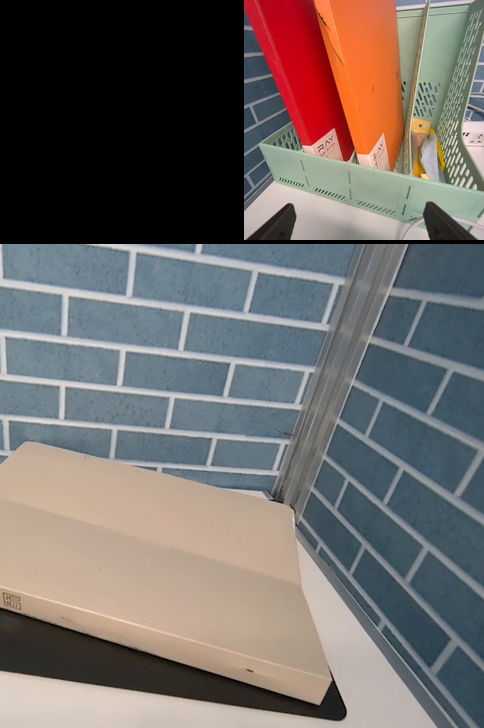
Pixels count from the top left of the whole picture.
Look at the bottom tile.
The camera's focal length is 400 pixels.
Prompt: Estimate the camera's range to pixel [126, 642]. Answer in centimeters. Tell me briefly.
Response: Along the camera's viewing axis, pixel [126, 642] is 23.8 centimeters out.

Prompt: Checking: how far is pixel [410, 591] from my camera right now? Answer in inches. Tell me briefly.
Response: Pixel [410, 591] has a depth from the camera of 16.6 inches.

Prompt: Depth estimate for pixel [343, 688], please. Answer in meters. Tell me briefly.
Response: The z-distance from the camera to pixel [343, 688] is 0.292 meters.

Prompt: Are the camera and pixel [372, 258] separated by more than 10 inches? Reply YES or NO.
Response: YES.

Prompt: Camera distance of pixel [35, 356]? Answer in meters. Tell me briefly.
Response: Relative to the camera, pixel [35, 356] sits at a depth of 0.403 meters.

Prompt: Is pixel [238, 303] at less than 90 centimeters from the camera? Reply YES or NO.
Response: YES.

